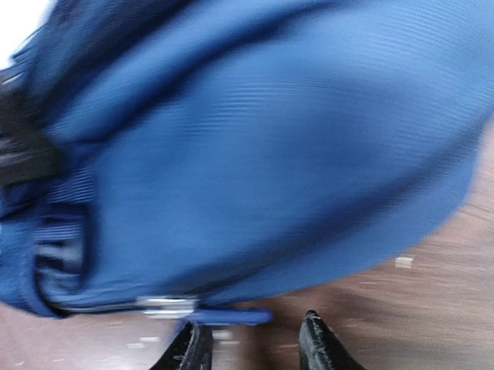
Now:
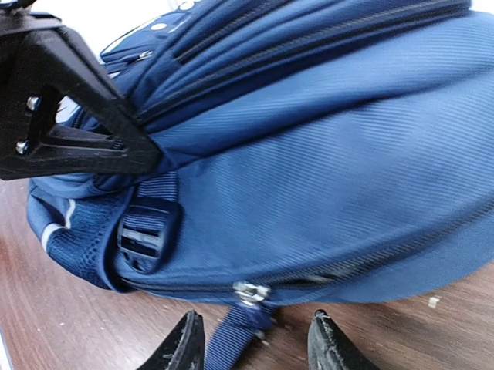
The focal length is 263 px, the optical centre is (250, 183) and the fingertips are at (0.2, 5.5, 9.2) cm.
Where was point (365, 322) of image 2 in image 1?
[340, 297]
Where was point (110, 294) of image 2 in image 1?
[57, 321]
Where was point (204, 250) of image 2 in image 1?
[126, 256]
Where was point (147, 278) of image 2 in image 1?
[76, 300]
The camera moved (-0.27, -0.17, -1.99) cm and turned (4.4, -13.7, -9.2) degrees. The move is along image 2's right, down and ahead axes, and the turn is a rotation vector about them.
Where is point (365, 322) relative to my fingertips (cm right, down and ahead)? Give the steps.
Same point in image 1: (340, 297)
Lens distortion: too large to triangulate
Estimated depth ≈ 11.9 cm
Right of the camera ≈ 6.2 cm
Down from the camera ≈ 7.6 cm
Offset = (right, down, depth) - fingertips = (6.2, 7.6, 11.9) - (0.2, 5.5, 9.2) = (6.0, 2.1, 2.7) cm
Between the fingers? no
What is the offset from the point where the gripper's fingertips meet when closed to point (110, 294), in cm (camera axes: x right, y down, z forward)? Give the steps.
Same point in image 1: (57, 321)
Lens distortion: too large to triangulate
Estimated depth ≈ 16.5 cm
Right of the camera ≈ -10.5 cm
Down from the camera ≈ 8.4 cm
Offset = (right, down, depth) - fingertips = (-10.5, 8.4, 16.5) - (0.2, 5.5, 9.2) = (-10.7, 2.9, 7.3) cm
Between the fingers? no
